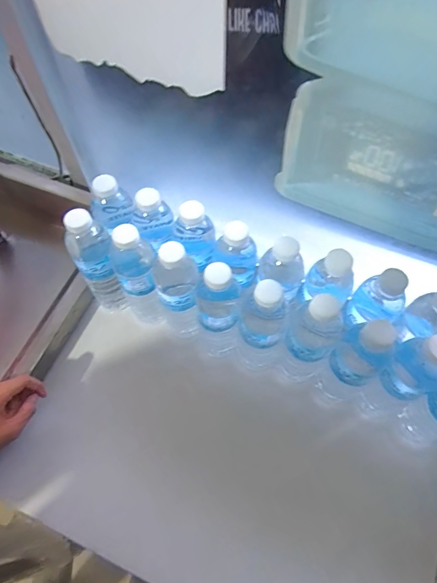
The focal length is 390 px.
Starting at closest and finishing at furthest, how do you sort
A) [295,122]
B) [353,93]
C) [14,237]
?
[353,93] < [295,122] < [14,237]

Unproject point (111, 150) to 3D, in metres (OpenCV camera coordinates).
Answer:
(-0.140, -0.184, 0.513)

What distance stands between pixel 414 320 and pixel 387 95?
0.255 metres

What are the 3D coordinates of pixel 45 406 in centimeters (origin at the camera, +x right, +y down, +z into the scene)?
(-25.4, 16.8, 57.7)

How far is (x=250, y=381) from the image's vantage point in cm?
60.1

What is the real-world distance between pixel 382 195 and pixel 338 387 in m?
0.288

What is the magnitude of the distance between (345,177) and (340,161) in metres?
0.020

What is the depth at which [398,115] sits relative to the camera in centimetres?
33.8

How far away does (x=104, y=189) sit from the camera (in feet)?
1.675

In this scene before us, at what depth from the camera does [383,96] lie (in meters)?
0.331

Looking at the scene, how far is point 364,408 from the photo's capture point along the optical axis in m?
0.560

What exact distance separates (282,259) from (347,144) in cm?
15.2

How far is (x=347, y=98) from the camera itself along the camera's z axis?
34.4 cm

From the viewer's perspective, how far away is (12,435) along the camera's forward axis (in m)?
0.501

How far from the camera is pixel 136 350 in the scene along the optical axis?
2.045 ft

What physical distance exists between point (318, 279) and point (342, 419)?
0.221 metres

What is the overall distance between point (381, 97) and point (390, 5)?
0.069 m

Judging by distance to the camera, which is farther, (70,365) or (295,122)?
(70,365)

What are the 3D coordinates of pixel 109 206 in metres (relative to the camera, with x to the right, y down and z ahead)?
(-0.161, -0.126, 0.584)

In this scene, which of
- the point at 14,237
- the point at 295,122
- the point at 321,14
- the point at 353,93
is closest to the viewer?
the point at 321,14

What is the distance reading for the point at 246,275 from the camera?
1.711 feet

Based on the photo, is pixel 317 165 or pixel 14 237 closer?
pixel 317 165

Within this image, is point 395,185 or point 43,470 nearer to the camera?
point 395,185
